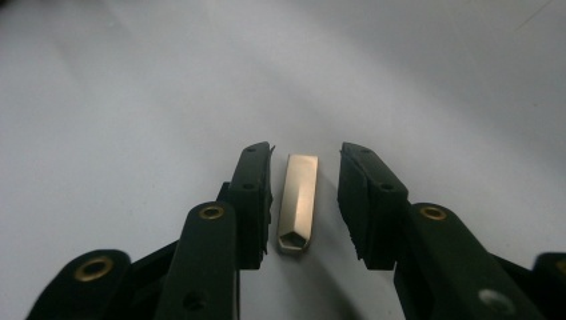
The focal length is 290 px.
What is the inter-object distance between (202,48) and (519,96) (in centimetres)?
15.9

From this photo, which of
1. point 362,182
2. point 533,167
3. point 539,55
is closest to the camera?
point 362,182

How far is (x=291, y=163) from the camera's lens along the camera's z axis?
117mm

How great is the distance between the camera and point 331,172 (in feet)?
0.384

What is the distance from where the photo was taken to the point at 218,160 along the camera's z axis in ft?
0.405

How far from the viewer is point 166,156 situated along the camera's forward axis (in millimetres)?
126

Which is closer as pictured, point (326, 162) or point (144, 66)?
point (326, 162)

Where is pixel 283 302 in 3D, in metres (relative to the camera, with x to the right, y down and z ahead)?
(0.001, 0.046, 0.094)

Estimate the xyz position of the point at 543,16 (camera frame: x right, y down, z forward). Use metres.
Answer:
(0.141, -0.078, 0.155)

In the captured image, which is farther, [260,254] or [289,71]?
[289,71]

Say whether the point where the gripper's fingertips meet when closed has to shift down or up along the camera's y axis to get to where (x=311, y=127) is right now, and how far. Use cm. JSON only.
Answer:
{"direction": "up", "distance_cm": 2.3}

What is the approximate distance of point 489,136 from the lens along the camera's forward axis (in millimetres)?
121

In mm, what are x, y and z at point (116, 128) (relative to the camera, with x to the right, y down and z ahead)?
(-78, -15, 136)

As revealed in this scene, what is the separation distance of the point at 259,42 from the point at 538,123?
5.40 inches

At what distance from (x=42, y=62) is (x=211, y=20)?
0.098 meters

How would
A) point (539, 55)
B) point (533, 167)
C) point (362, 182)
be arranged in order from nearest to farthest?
point (362, 182), point (533, 167), point (539, 55)

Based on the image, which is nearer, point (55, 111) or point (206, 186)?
point (206, 186)

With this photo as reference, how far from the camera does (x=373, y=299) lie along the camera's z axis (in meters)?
0.093

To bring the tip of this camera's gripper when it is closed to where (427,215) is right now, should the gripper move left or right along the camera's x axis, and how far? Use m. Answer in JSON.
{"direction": "right", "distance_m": 0.026}

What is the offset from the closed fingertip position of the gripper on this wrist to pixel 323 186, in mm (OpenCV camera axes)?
(8, 2, 2)

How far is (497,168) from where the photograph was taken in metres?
0.113

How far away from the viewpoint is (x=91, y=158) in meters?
0.128

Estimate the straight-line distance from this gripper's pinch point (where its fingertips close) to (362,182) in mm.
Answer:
36

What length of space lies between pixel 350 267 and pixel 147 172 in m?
0.090

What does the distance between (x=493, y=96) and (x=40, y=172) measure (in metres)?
0.205

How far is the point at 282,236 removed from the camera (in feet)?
0.330

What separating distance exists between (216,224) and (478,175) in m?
0.103
